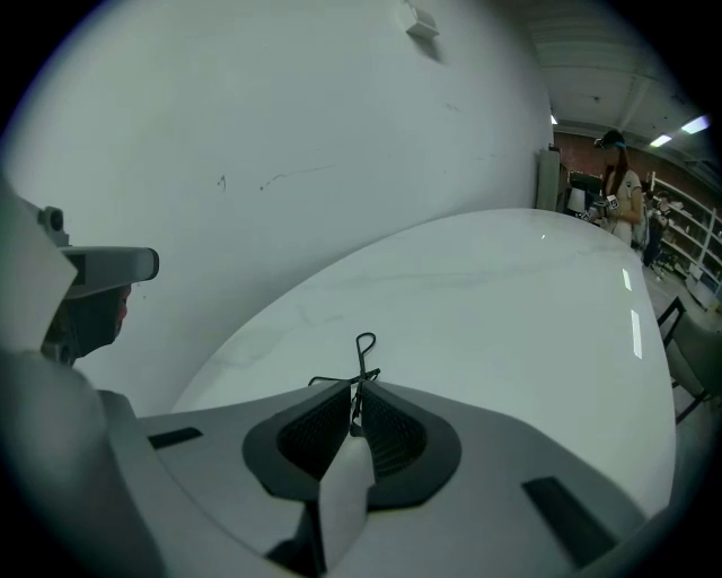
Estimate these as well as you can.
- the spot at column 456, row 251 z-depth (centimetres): 27.6
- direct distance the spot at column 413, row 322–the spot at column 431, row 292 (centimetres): 5.5
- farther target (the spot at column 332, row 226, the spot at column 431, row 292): spot at column 332, row 226
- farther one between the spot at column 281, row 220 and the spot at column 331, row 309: spot at column 281, row 220
